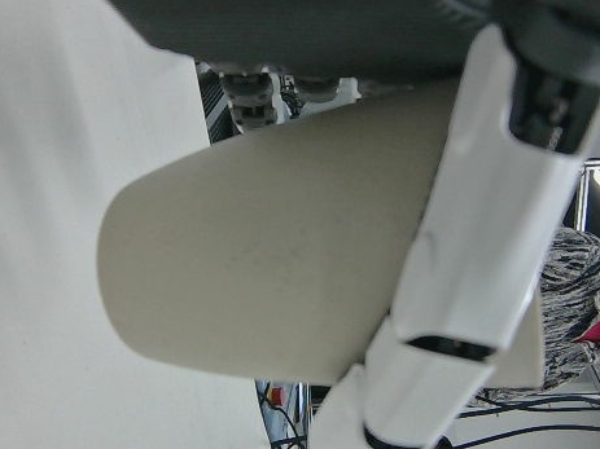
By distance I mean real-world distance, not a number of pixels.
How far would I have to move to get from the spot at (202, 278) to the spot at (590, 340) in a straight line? 155.3 centimetres.
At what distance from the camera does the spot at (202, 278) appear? 12.5 centimetres.
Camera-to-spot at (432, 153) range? 10.8 centimetres.
